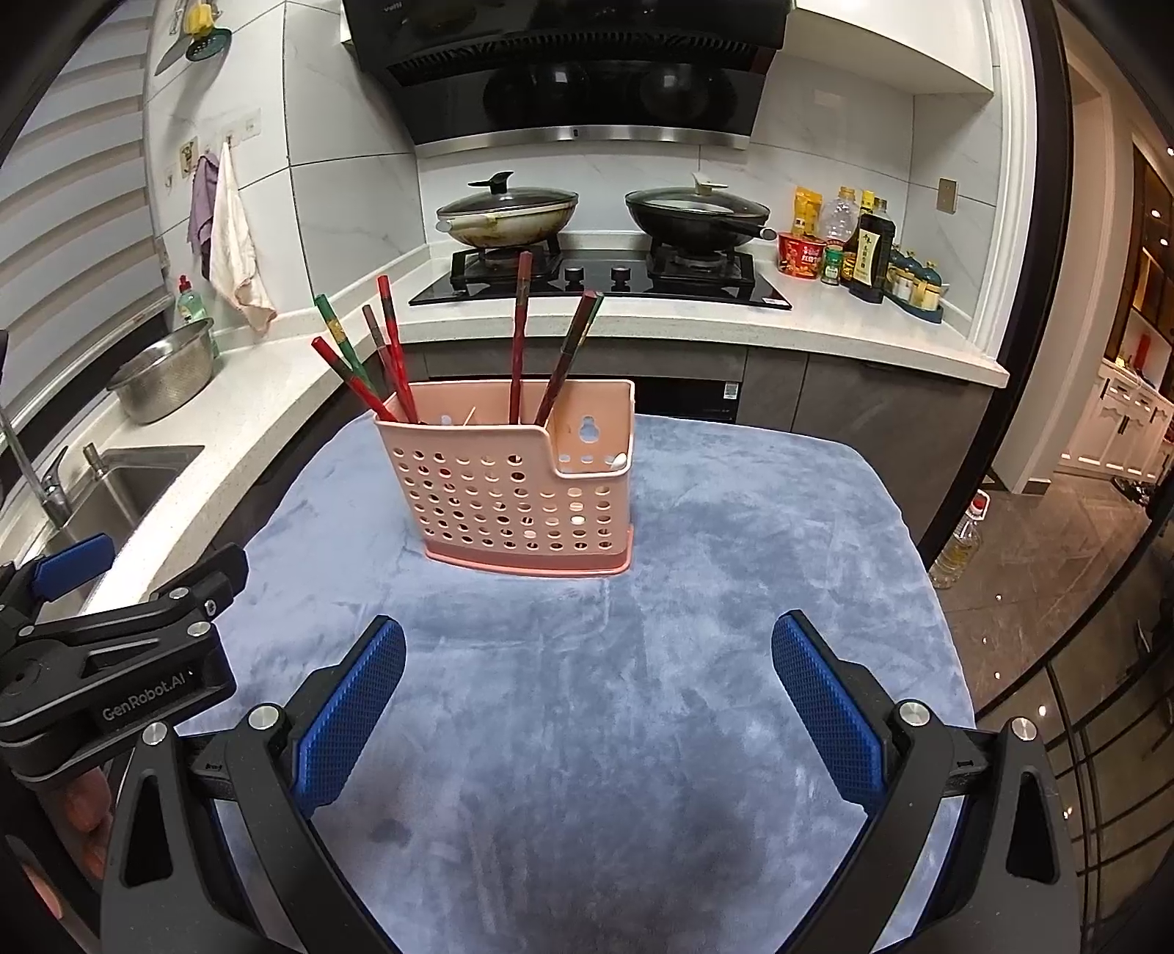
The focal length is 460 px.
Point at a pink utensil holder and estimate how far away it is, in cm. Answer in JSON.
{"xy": [507, 498], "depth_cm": 32.1}
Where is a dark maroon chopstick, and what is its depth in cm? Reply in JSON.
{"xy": [523, 260], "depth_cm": 28.7}
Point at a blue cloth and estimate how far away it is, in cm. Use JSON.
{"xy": [588, 763], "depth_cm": 24.8}
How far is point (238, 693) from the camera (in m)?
0.265
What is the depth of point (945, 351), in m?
0.686
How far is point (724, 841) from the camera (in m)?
0.202
